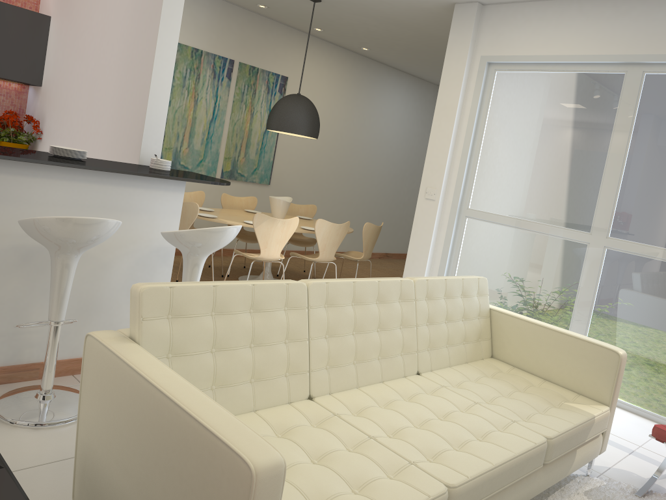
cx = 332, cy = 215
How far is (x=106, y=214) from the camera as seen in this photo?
10.8 feet

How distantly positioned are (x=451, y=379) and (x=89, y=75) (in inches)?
146

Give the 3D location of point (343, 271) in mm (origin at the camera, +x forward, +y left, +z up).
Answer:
(8179, -152, -793)

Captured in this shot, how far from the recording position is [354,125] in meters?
9.03

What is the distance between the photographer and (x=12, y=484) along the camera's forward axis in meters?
1.59

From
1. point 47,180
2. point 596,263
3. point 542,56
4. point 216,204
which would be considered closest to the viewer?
point 47,180

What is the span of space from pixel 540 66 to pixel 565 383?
116 inches

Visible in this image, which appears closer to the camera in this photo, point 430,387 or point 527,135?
point 430,387

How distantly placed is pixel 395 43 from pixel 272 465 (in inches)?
278

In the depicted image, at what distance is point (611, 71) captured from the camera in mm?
4659

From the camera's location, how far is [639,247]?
4.43 metres

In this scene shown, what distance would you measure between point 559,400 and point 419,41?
17.7 feet

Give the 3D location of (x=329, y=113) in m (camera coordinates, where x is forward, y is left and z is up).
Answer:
(8.61, 0.05, 1.53)

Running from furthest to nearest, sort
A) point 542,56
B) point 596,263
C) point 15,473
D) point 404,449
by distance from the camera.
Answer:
1. point 542,56
2. point 596,263
3. point 15,473
4. point 404,449

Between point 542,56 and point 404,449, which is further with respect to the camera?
point 542,56

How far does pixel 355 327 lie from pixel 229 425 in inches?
51.1

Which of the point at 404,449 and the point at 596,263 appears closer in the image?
the point at 404,449

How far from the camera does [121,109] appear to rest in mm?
4254

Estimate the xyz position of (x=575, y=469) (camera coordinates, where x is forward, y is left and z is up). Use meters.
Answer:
(2.85, -1.20, -1.25)

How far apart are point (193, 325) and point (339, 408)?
29.7 inches

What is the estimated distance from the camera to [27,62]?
5337mm

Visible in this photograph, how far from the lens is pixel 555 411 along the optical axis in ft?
9.44

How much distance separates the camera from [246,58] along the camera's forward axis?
7405 mm
